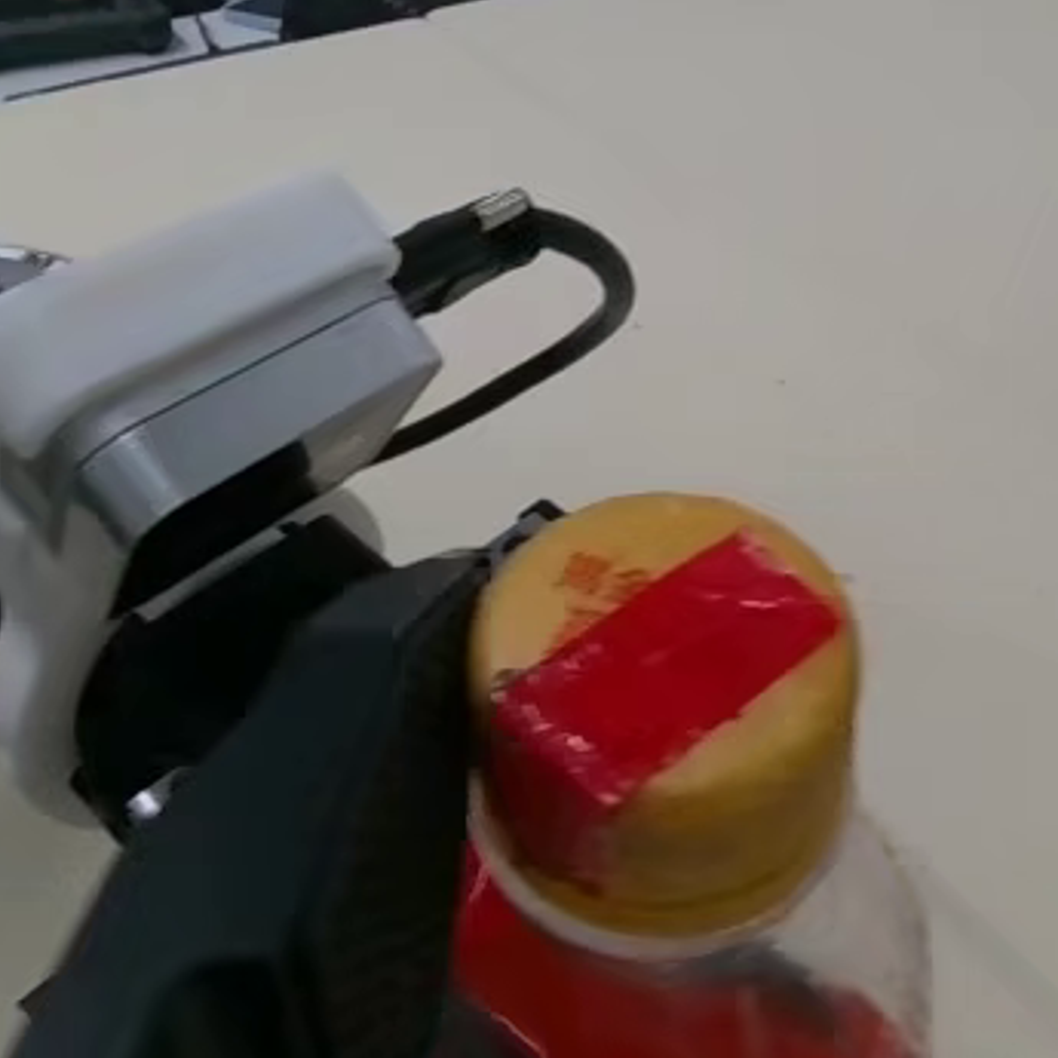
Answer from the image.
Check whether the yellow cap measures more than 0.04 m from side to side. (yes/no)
no
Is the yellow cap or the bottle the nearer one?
the yellow cap
